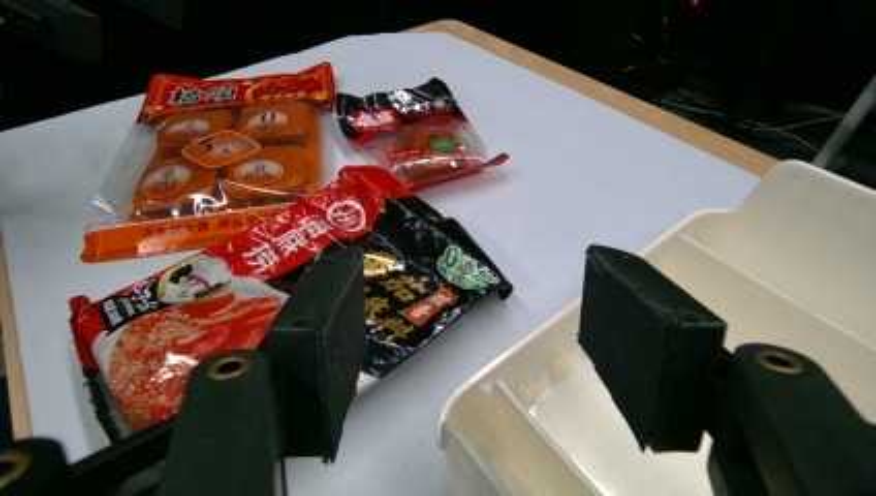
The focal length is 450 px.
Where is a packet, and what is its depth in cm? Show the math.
Pixel: (217, 160)
Endpoints: (110, 169), (320, 154)
Apparent size = sqrt((320 - 110)^2 + (169 - 154)^2) = 211 px
Actual size: about 17.3 cm
Depth = focal length * actual size / apparent size = 450 * 17.3 / 211 = 36.9 cm
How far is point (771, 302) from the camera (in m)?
0.210
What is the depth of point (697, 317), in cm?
7.0
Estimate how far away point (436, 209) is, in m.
0.347
